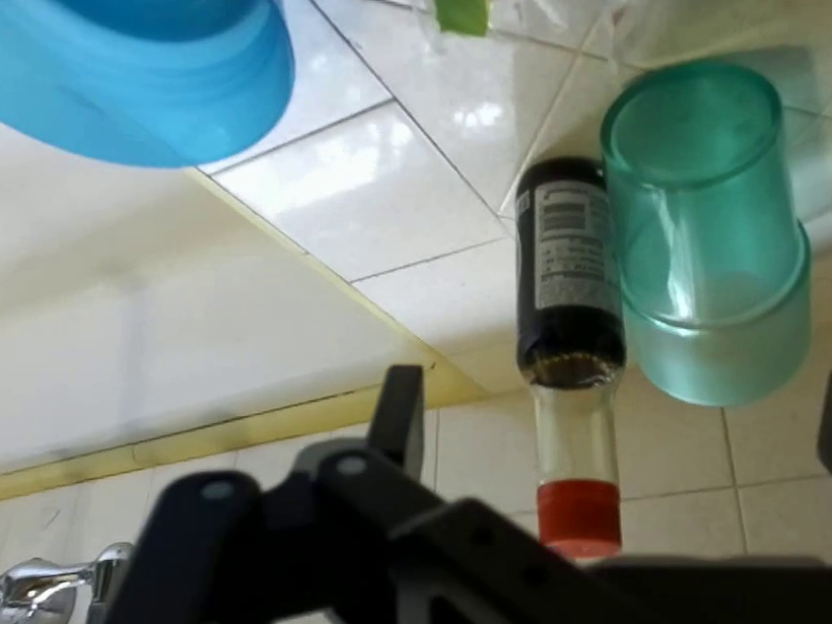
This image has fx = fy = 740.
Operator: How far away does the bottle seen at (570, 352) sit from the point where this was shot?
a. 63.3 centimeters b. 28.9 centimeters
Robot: b
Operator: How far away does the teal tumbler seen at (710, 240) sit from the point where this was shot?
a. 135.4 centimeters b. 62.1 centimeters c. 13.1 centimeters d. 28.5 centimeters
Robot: d
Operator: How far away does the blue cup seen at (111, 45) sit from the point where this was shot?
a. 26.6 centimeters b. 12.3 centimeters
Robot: a
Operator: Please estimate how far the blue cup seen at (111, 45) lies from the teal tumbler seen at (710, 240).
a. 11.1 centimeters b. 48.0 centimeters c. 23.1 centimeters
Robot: c
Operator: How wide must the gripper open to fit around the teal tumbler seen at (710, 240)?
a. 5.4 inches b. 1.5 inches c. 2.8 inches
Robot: c
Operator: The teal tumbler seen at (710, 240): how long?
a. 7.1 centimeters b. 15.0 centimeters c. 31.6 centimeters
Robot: b
